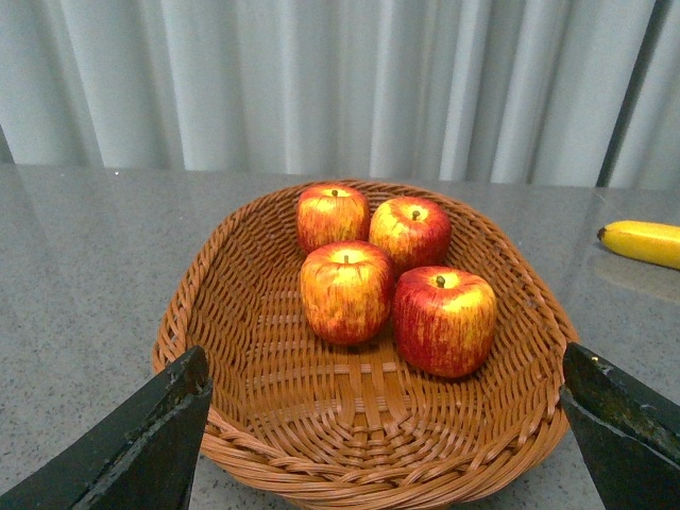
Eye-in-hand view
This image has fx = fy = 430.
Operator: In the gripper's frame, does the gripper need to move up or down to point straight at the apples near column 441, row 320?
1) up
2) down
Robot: 2)
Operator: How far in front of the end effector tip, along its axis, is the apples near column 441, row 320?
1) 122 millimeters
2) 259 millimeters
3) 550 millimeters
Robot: 1)
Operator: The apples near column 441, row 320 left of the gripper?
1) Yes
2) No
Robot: 2)
